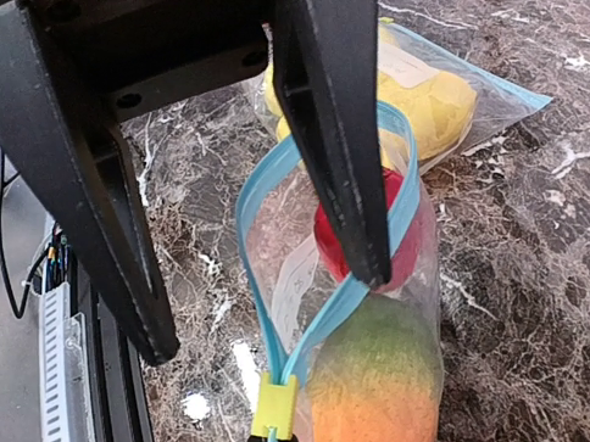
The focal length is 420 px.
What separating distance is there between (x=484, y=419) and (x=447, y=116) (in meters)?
0.19

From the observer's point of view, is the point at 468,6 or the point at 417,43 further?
the point at 468,6

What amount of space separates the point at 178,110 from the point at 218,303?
0.967 ft

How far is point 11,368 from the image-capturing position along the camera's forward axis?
0.36 m

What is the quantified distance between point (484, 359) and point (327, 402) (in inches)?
4.91

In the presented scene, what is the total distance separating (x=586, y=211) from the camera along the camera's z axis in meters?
0.23

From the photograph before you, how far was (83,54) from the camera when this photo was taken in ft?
0.31

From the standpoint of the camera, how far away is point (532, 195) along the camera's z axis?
25.8 centimetres

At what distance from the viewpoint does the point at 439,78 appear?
0.28 meters

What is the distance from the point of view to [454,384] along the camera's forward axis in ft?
0.70

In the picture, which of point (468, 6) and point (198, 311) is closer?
point (198, 311)

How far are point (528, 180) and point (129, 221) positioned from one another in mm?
268

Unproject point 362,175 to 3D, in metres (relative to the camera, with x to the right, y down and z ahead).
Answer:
(0.013, -0.008, 0.077)

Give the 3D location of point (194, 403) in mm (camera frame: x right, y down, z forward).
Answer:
(-69, 127, 266)

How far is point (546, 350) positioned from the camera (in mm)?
201

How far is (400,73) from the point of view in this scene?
0.28 meters

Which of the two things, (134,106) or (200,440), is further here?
(200,440)

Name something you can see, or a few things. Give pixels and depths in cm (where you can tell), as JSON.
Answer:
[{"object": "red fruit", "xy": [411, 239]}, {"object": "bag", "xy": [301, 281]}, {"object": "counter", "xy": [551, 312], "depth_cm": 21.2}, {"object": "mango", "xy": [376, 415], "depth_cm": 13.4}]
